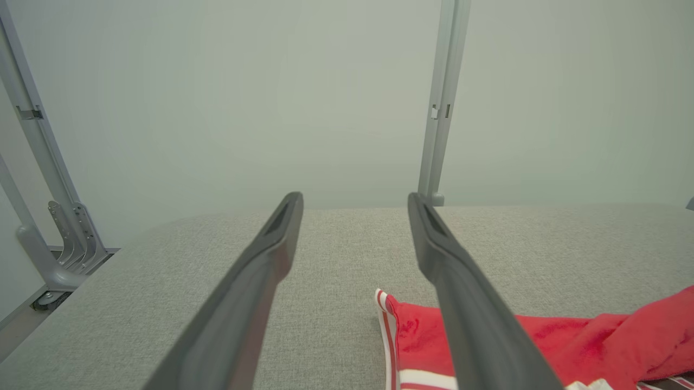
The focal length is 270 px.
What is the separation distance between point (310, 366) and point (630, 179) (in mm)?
1131

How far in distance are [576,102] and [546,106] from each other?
0.278 feet

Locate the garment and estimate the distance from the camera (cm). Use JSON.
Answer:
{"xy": [423, 330], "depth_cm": 20.8}

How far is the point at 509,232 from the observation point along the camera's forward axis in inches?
15.55

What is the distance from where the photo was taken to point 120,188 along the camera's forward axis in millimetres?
724

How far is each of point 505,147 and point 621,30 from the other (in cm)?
39.8

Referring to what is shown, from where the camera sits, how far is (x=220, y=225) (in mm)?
418

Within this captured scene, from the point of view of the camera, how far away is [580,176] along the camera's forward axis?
2.640 feet

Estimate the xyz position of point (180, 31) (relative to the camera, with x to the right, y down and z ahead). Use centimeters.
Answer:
(-37.8, -35.3, 57.6)

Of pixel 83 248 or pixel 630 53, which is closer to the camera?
pixel 630 53

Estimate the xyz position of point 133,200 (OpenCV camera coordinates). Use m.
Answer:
(-0.620, 0.038, 0.740)

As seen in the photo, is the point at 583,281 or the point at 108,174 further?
the point at 108,174

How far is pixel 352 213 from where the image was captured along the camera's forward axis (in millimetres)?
457

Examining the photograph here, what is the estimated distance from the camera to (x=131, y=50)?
1.915 ft

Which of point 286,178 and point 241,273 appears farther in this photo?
point 286,178

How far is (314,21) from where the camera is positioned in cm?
58.7

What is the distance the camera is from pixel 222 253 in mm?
351

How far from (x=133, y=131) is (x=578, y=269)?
36.90 inches
